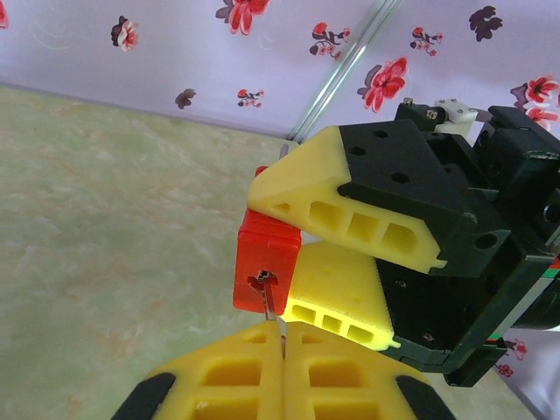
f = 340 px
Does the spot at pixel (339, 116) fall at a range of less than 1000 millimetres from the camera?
Yes.

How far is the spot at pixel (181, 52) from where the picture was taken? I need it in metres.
0.547 metres.

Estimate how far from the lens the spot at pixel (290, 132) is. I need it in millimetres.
838 millimetres.

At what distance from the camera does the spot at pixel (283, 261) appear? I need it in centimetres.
11.5 centimetres.

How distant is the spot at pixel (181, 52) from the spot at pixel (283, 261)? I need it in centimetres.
53.3 centimetres.

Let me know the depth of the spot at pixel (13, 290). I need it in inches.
10.2 inches.

